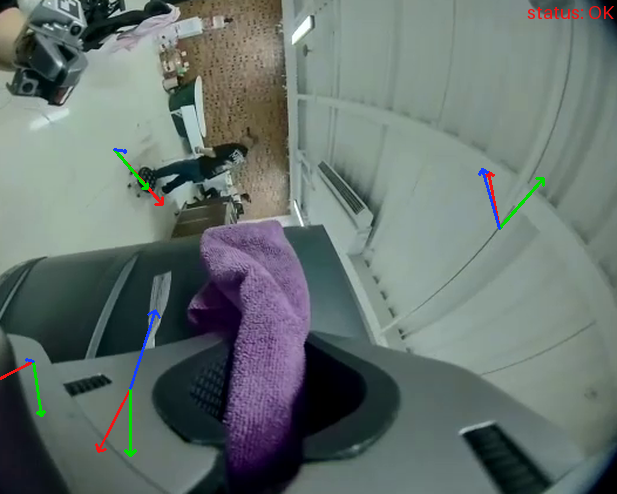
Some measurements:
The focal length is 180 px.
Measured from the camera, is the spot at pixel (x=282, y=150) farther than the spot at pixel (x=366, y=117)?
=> Yep
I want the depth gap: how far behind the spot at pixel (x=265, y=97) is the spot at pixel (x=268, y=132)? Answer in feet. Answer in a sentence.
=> In this image, the spot at pixel (x=268, y=132) is behind the spot at pixel (x=265, y=97) by roughly 1.7 ft.
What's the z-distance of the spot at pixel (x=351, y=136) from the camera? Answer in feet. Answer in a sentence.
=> Relative to the camera, the spot at pixel (x=351, y=136) sits at a depth of 7.1 ft.
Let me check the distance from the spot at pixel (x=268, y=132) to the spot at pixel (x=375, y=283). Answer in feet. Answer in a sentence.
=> The spot at pixel (x=375, y=283) lies at a distance from the spot at pixel (x=268, y=132) of about 12.3 ft.
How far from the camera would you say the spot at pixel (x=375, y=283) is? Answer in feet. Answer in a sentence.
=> The spot at pixel (x=375, y=283) has a depth from the camera of 7.4 ft.
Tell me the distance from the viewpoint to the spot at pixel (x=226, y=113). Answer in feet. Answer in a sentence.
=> The z-distance from the camera to the spot at pixel (x=226, y=113) is 9.7 ft.
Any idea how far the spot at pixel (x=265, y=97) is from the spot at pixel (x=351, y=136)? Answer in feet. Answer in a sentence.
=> Between the spot at pixel (x=265, y=97) and the spot at pixel (x=351, y=136), the distance is 7.7 ft.
